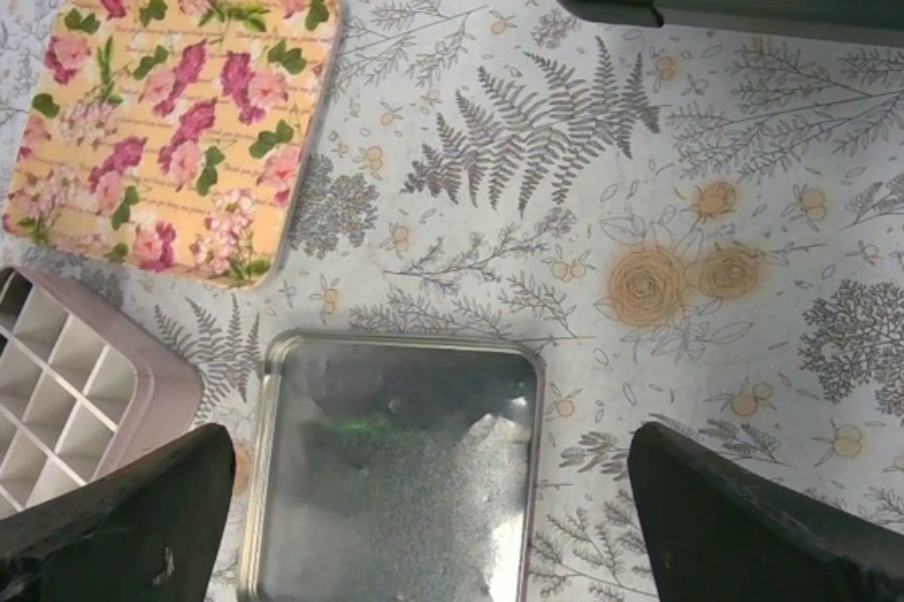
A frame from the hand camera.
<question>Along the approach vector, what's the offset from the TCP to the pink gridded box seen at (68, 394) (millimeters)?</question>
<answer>204 mm</answer>
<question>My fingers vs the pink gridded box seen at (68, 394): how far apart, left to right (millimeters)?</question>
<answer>left: 252 mm</answer>
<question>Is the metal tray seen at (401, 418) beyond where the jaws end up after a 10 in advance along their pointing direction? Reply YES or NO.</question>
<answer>NO</answer>
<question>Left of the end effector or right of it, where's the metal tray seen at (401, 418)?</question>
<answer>left</answer>
